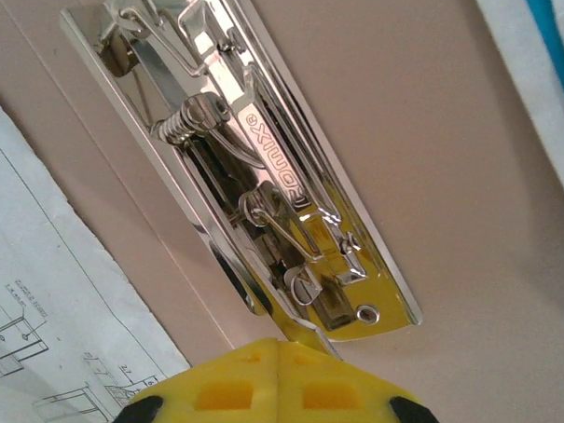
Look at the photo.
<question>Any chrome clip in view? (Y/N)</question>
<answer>Y.</answer>
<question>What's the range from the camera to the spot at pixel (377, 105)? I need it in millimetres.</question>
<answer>About 74 mm.</answer>
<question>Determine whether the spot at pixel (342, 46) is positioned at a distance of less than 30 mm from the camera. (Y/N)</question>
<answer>N.</answer>
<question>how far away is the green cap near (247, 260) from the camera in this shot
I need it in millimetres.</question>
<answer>Not visible.</answer>
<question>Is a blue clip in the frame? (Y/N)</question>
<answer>N.</answer>
